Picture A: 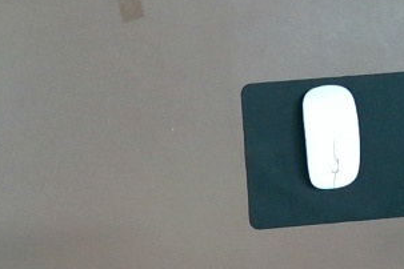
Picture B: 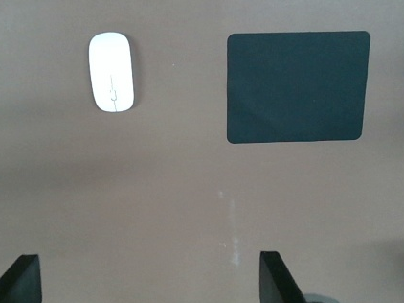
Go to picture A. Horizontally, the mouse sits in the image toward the right.
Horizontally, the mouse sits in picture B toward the left.
